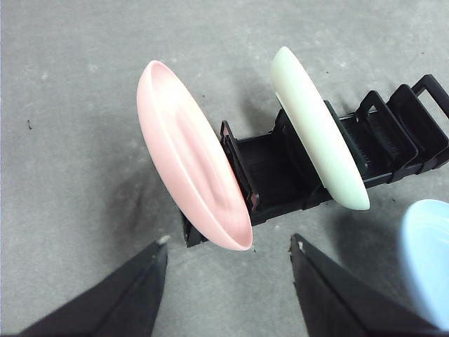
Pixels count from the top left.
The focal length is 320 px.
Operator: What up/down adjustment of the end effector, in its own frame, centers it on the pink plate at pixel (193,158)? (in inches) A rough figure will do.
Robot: 2 inches down
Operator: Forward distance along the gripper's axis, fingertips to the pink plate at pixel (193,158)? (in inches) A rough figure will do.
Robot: approx. 10 inches
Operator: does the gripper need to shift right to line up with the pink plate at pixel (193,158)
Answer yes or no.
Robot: no
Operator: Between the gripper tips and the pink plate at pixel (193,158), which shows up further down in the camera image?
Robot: the gripper tips
